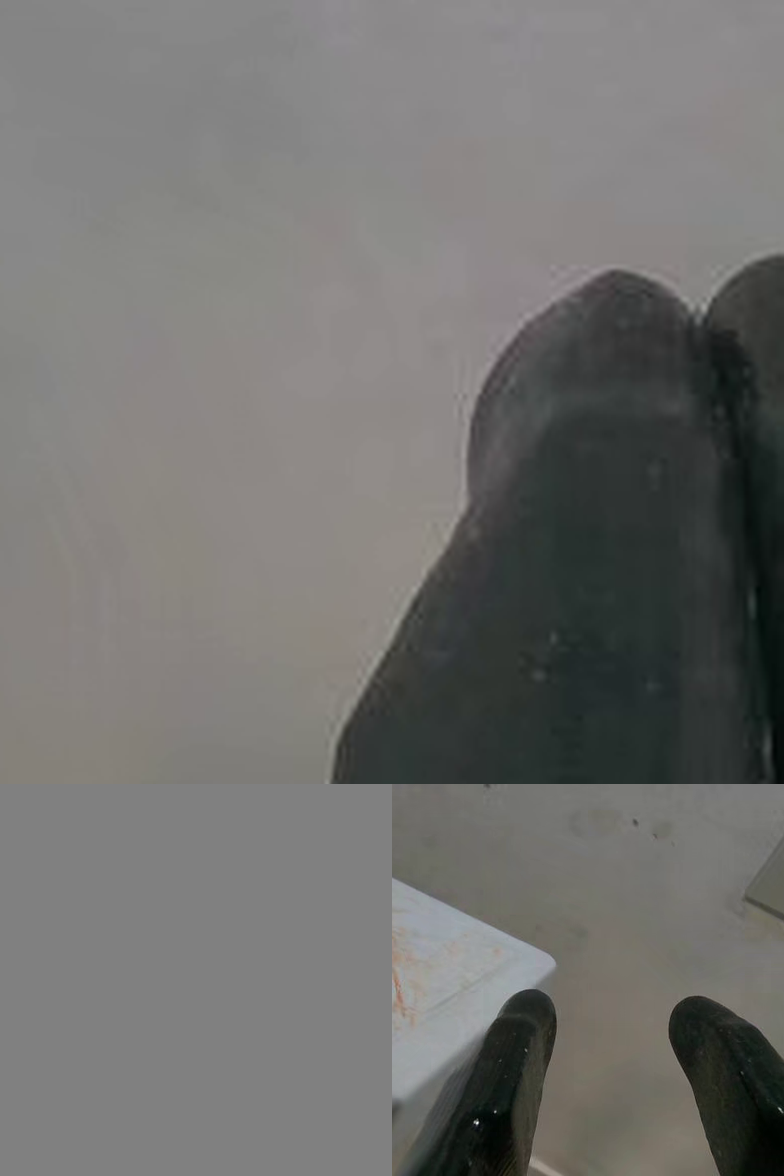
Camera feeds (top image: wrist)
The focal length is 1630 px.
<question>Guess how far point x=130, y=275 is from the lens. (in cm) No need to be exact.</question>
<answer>57</answer>
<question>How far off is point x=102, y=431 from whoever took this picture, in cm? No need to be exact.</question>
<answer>60</answer>
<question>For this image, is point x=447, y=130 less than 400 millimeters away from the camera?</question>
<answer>nope</answer>
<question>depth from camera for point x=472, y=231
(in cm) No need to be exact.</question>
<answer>50</answer>
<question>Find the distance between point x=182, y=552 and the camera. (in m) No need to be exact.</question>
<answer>0.61</answer>
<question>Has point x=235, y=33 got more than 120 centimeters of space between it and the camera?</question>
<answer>nope</answer>
